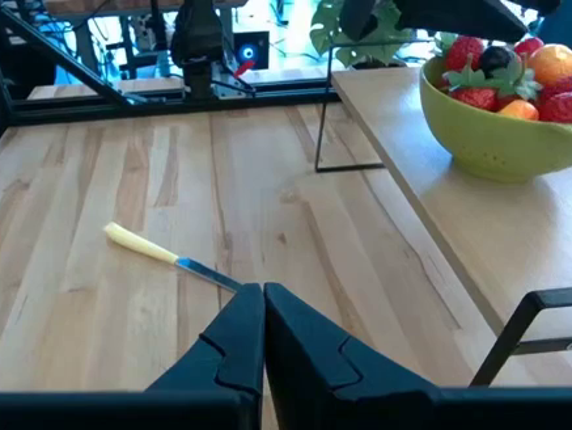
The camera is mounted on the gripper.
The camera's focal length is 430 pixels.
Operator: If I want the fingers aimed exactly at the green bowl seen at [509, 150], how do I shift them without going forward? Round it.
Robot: Go 7 inches right and 0 inches up.
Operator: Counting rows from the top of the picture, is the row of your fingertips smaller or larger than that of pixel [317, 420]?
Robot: The row number is smaller for the fingertips.
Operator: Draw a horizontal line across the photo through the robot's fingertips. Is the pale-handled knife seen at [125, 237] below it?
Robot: No.
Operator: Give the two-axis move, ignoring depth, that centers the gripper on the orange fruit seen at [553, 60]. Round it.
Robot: Slide 8 inches right and 3 inches up.
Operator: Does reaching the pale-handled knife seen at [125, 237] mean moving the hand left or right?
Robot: left
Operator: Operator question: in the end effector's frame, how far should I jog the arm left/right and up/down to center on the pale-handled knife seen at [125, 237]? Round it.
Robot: Move the gripper 5 inches left and 5 inches down.
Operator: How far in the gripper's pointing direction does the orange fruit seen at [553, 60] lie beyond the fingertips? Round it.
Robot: Around 9 inches forward.
